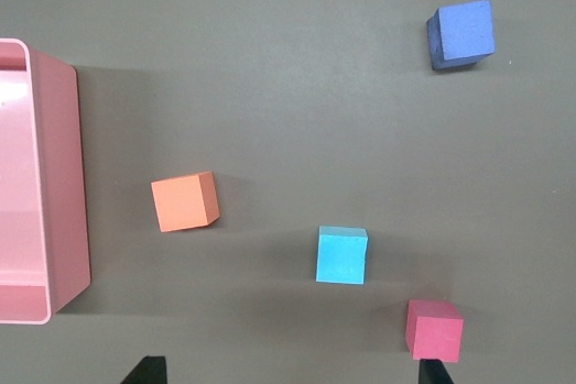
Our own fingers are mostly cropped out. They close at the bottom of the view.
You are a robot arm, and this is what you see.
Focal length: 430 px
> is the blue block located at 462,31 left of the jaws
No
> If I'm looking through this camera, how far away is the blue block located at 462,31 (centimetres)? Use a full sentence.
The range from the camera to the blue block located at 462,31 is 48.4 cm.
